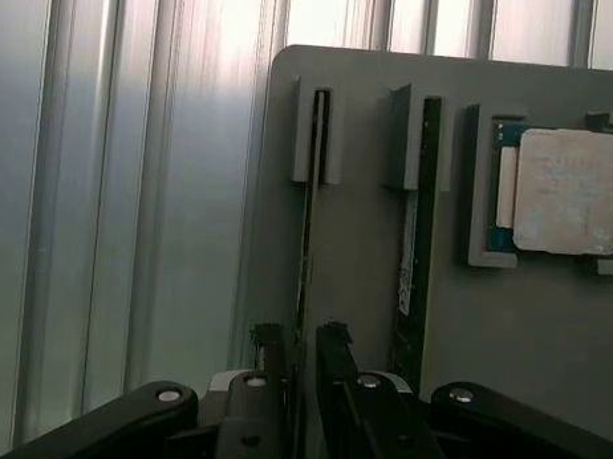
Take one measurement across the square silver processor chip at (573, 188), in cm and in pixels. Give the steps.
Actual span ≈ 4.3 cm
Edge pixels: (569, 254), (578, 130)
Span in the image = √((578 - 569)² + (254 - 130)²) = 124 px
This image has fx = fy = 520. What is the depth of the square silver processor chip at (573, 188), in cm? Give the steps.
Distance = focal length · actual span / span in the image = 520 · 4.3 / 124 = 18.0 cm
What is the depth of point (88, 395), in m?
0.196
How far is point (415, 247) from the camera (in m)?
0.177
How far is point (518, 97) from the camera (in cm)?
19.3
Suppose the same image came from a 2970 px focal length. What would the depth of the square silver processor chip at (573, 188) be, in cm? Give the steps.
Distance = focal length · actual span / span in the image = 2970 · 4.3 / 124 = 103.0 cm
